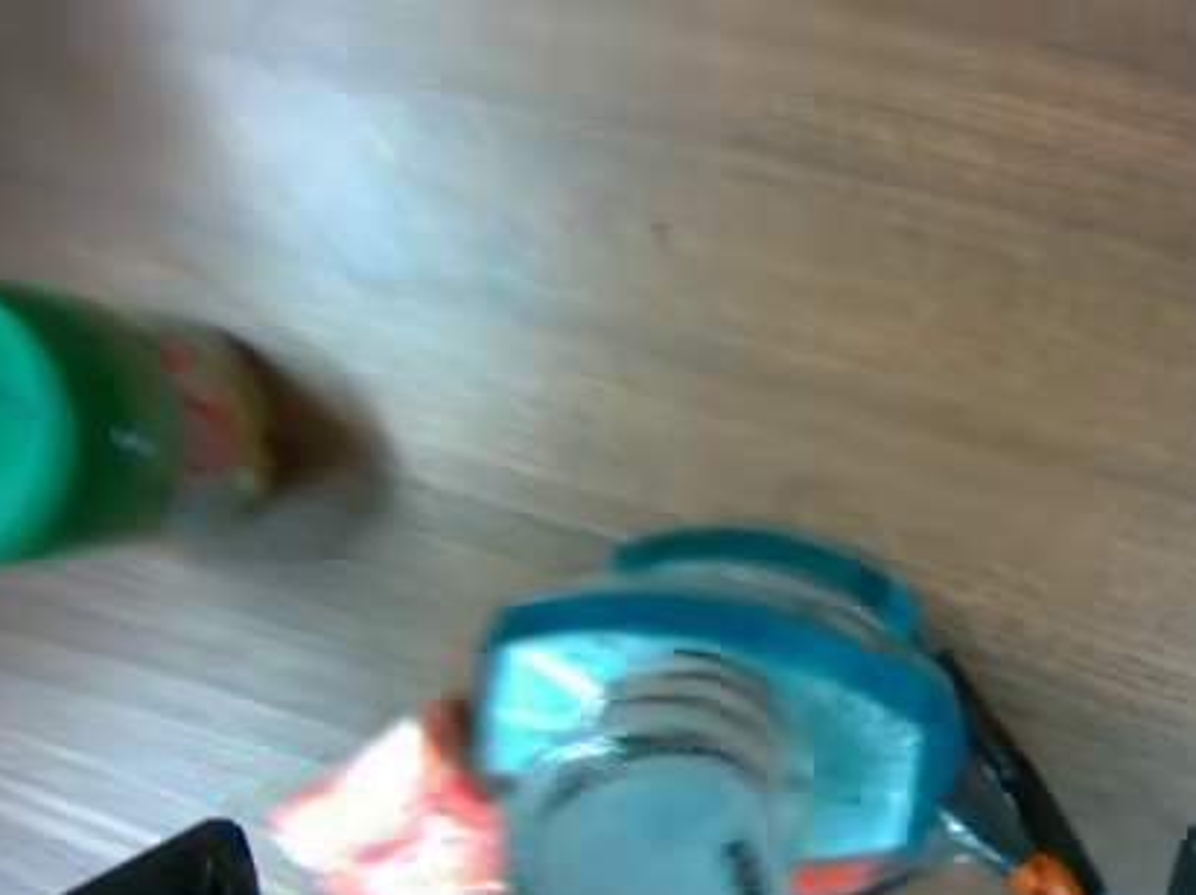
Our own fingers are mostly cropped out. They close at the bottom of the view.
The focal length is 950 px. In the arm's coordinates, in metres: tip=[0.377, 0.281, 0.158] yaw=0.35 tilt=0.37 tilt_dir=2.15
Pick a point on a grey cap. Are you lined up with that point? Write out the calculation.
Grey cap: at (649, 846)
Going straight down, the gripper lands at: (715, 845)
Error right in the image ≈ -0.007 m
Error up in the image ≈ -0.001 m
Image right, in the arm's axes = (cos(yaw), sin(yaw)) = (cos(0.35), sin(0.35)) = (0.939, 0.343)
Image up, in the arm's axes = (-sin(yaw), cos(yaw)) = (-0.343, 0.939)
Move = error right × image right + error up × image up = -0.007 × (0.939, 0.343) + (-0.001) × (-0.343, 0.939) = (-0.006, -0.003) m
New position = tip + move = (0.377, 0.281) + (-0.006, -0.003) = (0.371, 0.278) m
Length of the move = √((-0.006)² + (-0.003)²) = 0.007 m
Lined up (within 0.02 m)? 0.007 < 0.02, so yes
